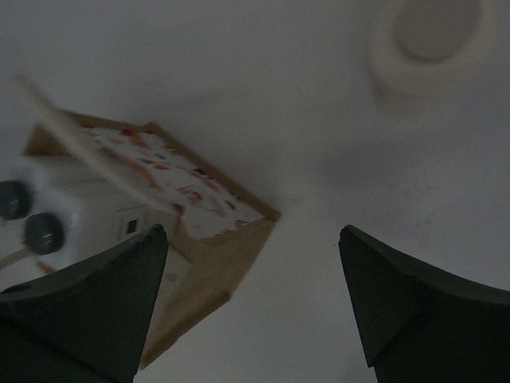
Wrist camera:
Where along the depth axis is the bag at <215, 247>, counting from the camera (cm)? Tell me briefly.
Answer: Somewhere near 23.8 cm.
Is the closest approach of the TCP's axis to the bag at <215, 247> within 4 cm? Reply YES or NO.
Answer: NO.
